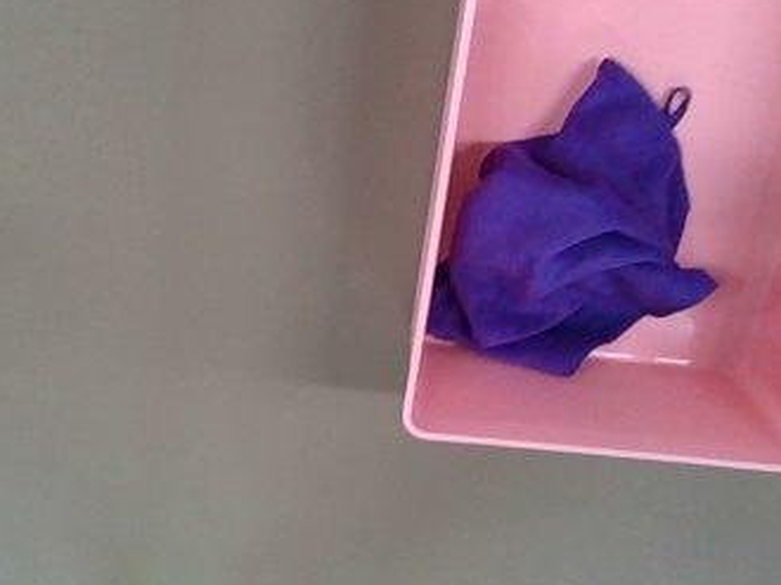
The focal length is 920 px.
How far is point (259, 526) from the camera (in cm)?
66.0
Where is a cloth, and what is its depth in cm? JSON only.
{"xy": [569, 233], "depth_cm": 49.8}
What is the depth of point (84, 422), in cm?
62.5
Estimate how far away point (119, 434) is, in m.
0.63
